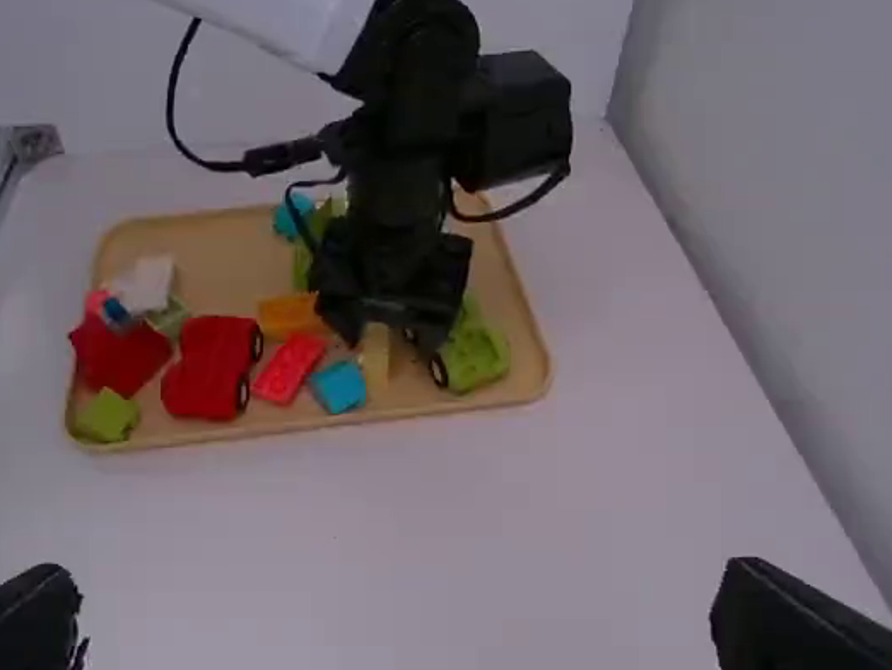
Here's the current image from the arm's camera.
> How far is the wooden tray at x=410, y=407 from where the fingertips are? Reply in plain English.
approx 16 inches
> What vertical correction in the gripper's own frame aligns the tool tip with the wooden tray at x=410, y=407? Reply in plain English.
You'd move 7 inches down.
